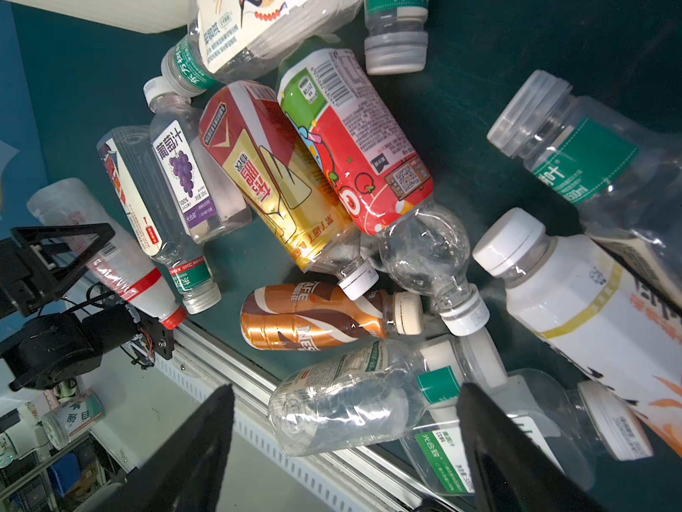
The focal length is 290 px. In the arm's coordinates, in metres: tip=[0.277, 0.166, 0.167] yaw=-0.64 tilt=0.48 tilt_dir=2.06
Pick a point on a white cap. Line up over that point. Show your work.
White cap: pixel (511, 237)
Spot straight below the gripper: (413, 282)
Gap right in the image ≈ 0.053 m
Gap up in the image ≈ 0.036 m
Image right, in the arm's axes = (cos(yaw), sin(yaw)) = (cos(-0.64), sin(-0.64)) = (0.802, -0.597)
Image up, in the arm's axes = (-sin(yaw), cos(yaw)) = (0.597, 0.802)
Move = gap right * image right + gap up * image up = 0.053 * (0.802, -0.597) + 0.036 * (0.597, 0.802) = (0.064, -0.003) m
Goal = tip + move = (0.277, 0.166) + (0.064, -0.003) = (0.341, 0.163) m
Distance to move = sqrt(0.064^2 + (-0.003)^2) = 0.064 m
Lined up before moving (within 0.02 m)? 0.064 >= 0.02, so no
